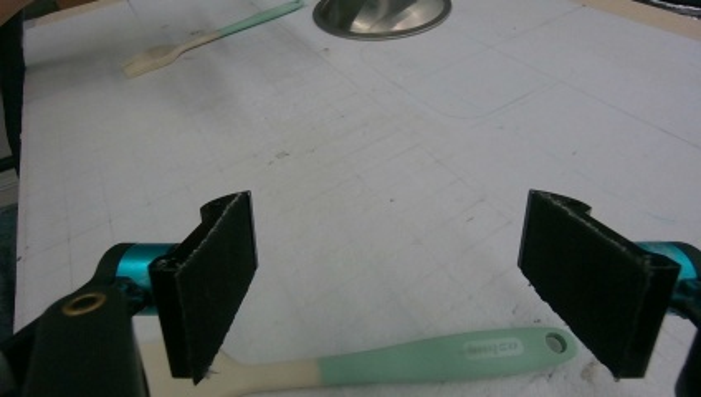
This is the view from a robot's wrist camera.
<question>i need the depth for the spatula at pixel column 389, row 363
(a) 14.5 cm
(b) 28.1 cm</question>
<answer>(a)</answer>
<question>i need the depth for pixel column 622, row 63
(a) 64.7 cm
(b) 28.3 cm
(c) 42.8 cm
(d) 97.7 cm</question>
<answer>(b)</answer>
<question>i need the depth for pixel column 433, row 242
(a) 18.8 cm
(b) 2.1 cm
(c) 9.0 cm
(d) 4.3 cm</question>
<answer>(a)</answer>
